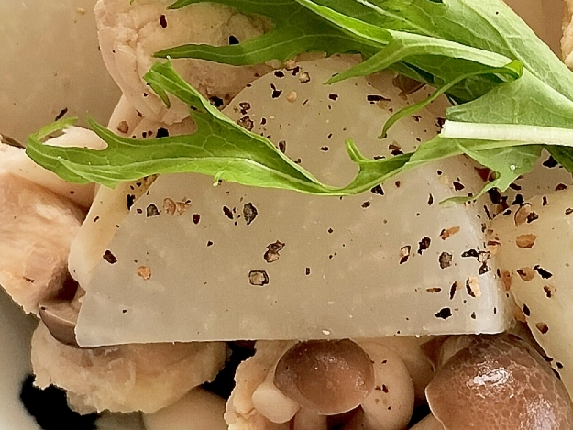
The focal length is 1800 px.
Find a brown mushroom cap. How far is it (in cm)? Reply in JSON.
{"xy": [511, 419], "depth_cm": 20.2}
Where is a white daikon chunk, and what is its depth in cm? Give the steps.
Location: (302, 236)
Endpoints: (89, 276), (485, 203)
Apparent span = sqrt((485 - 89)^2 + (276 - 203)^2) = 403 px
Actual span: about 4.6 cm
Depth = focal length * actual span / apparent span = 1800 * 4.6 / 403 = 20.5 cm
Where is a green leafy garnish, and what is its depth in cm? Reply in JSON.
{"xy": [368, 16], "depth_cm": 20.4}
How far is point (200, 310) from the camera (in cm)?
20.9
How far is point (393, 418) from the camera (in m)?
0.217
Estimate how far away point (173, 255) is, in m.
0.209
